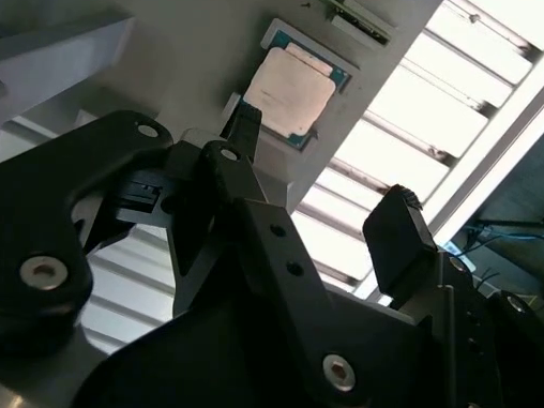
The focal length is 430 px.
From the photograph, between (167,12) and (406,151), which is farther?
(406,151)

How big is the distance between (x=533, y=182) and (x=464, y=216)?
107.3 cm

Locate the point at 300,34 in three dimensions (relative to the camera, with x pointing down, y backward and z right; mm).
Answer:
(-91, -225, 15)

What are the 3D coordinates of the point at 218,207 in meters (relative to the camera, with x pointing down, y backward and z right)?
(0.001, -0.100, -0.012)

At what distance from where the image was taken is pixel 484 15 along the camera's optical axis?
0.760 ft

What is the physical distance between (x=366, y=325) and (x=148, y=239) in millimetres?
261

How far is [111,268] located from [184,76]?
16.9cm

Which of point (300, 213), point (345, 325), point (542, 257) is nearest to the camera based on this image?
point (345, 325)

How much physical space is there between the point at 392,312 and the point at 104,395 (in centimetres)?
6.3

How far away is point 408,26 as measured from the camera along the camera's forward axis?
230 millimetres

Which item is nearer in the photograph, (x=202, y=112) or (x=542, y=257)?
(x=202, y=112)

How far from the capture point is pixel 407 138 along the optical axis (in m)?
0.271

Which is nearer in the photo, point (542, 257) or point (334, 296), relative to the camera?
point (334, 296)

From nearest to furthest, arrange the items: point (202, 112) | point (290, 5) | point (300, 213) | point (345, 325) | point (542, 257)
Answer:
point (345, 325) → point (290, 5) → point (202, 112) → point (300, 213) → point (542, 257)

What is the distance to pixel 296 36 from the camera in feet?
0.740

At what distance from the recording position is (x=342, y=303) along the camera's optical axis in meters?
0.088

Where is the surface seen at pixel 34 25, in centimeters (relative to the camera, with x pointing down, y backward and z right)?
(-10.2, -24.3, -13.5)

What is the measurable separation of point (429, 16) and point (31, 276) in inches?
9.22

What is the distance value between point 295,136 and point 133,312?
0.212 metres

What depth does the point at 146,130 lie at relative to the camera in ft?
0.359

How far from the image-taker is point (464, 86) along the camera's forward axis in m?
0.252

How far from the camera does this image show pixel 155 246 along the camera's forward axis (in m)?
0.326

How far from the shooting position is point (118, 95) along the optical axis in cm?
26.0
